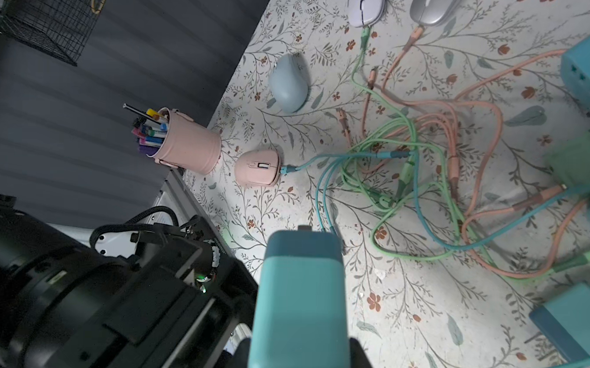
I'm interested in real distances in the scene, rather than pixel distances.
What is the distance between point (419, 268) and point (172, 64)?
0.615 meters

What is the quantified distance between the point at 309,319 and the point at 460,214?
26.3cm

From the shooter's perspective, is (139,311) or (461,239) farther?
(461,239)

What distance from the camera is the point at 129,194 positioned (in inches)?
28.42

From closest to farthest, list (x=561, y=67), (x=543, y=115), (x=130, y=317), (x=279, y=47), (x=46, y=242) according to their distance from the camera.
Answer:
(x=130, y=317), (x=46, y=242), (x=561, y=67), (x=543, y=115), (x=279, y=47)

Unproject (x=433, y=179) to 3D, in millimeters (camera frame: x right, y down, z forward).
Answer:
(155, -5, 324)

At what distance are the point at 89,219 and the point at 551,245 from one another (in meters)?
0.831

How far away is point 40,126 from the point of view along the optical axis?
573 mm

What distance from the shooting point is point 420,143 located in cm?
32.0

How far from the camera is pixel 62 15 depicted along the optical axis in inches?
20.19

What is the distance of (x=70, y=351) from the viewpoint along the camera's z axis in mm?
94

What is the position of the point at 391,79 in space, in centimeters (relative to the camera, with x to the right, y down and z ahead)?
(13.0, -13.1, 39.4)

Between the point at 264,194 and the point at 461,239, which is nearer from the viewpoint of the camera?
the point at 461,239

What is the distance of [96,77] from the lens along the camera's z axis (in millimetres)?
586

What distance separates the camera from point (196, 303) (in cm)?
11.3

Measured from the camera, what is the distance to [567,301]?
21.1 centimetres

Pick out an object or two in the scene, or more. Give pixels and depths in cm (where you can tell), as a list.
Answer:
- pink pen pot (192,146): 58.0 cm
- teal charger block (298,295): 8.9 cm
- teal cable (291,169)

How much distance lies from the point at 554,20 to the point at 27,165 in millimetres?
843
